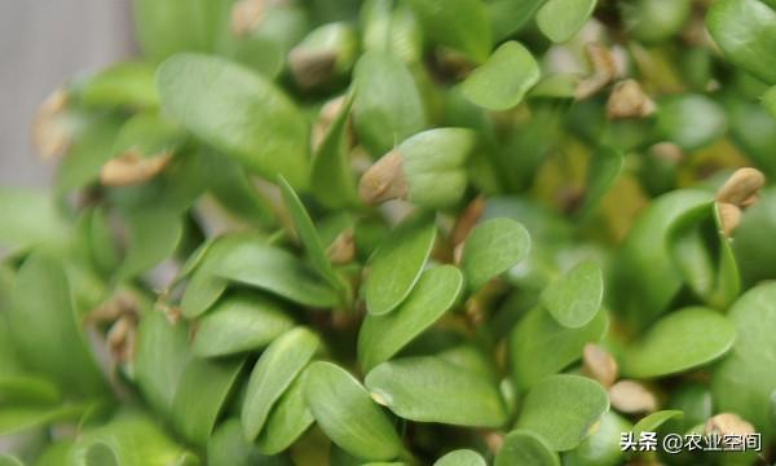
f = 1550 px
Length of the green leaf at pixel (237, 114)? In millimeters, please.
17 mm
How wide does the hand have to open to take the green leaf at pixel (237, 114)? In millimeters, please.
8 mm
